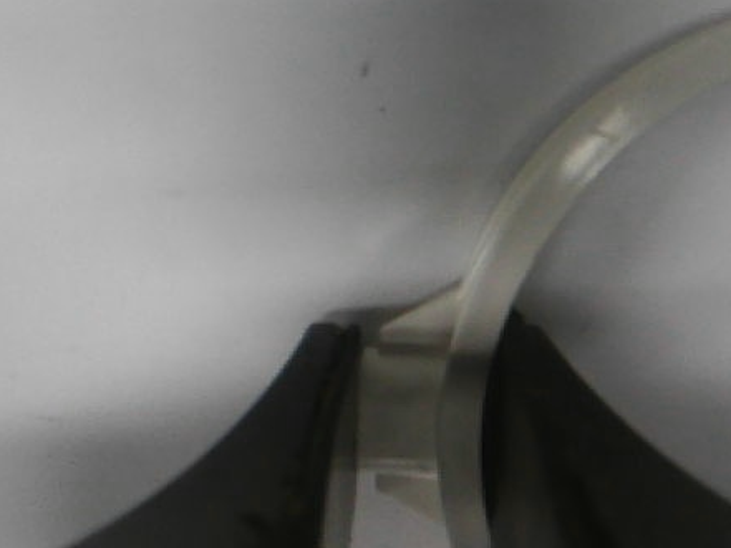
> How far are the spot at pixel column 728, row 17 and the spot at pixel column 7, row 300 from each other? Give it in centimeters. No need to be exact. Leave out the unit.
11
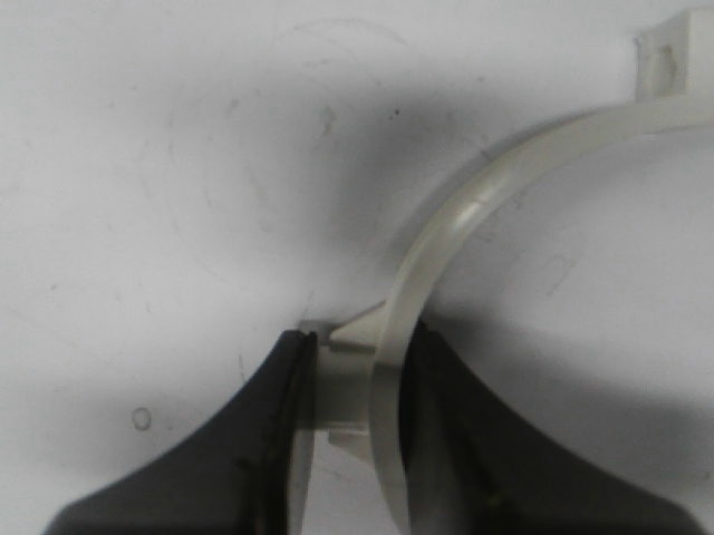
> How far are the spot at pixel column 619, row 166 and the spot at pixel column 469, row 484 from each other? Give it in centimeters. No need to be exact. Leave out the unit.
8
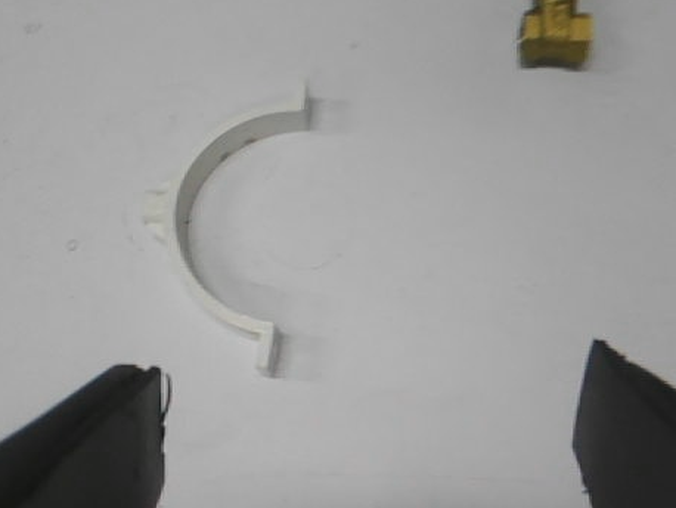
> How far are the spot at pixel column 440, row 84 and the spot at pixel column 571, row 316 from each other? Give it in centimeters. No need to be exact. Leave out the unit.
14
